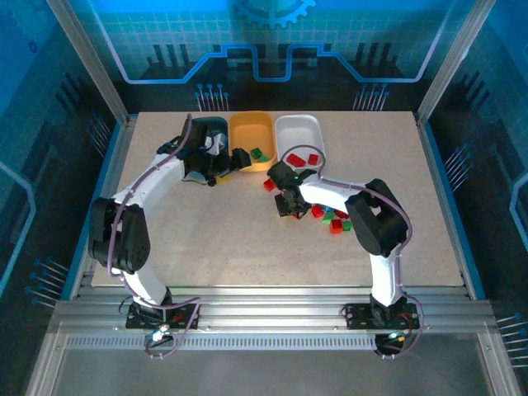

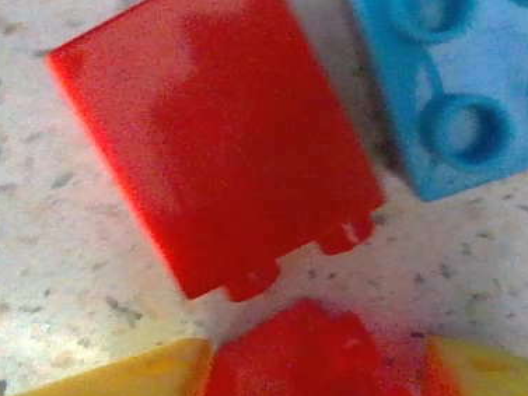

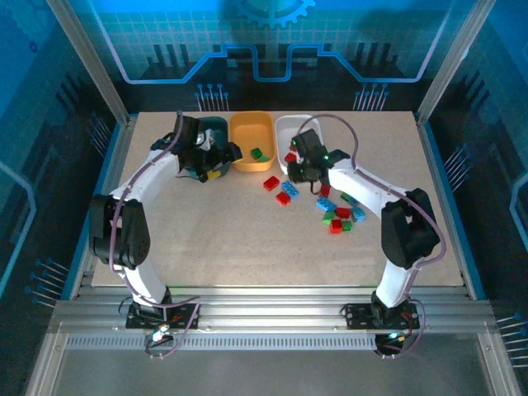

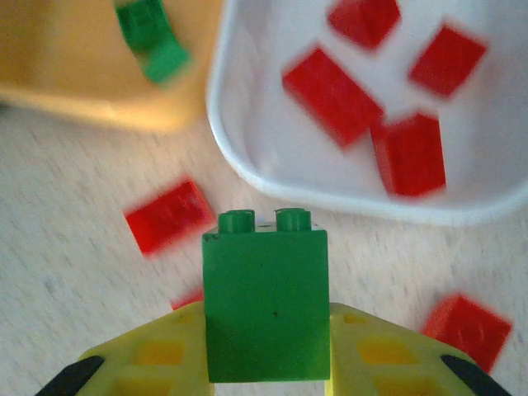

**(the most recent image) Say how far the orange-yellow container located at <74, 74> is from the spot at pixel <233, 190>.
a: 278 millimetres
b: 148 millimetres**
b

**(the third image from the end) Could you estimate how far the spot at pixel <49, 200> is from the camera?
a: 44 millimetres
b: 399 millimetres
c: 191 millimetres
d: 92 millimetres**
d

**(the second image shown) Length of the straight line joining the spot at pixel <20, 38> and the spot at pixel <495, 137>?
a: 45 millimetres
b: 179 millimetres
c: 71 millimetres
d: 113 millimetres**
c

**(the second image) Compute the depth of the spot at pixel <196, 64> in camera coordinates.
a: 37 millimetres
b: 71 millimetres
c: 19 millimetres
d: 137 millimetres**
b

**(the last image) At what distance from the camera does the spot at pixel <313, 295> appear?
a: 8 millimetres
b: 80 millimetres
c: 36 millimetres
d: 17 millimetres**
b

